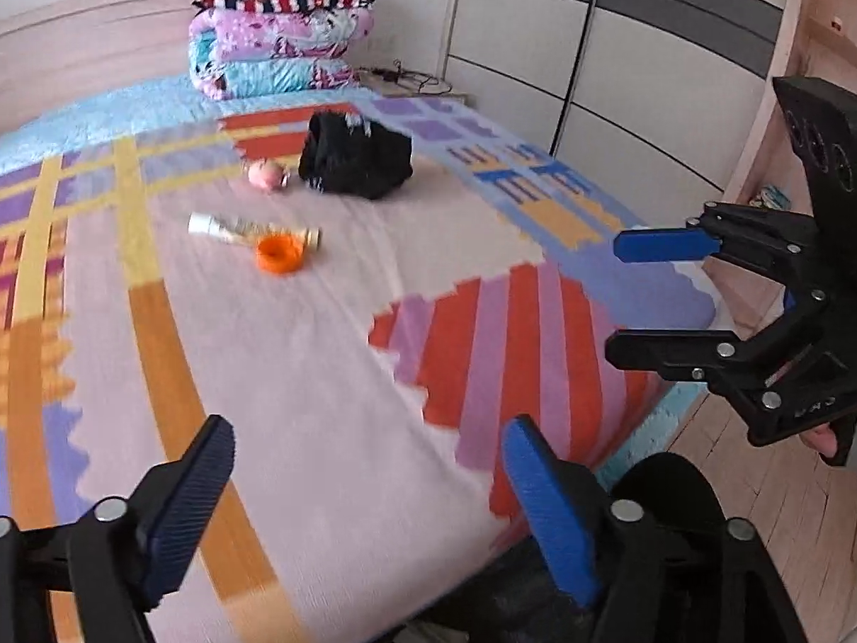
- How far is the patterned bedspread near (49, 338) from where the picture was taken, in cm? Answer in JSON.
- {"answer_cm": 21.3}
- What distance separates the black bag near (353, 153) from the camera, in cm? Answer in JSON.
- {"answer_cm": 31.8}
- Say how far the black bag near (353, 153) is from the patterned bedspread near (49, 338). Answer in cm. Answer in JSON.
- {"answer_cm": 25.1}
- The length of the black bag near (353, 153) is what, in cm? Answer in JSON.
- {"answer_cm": 9.1}
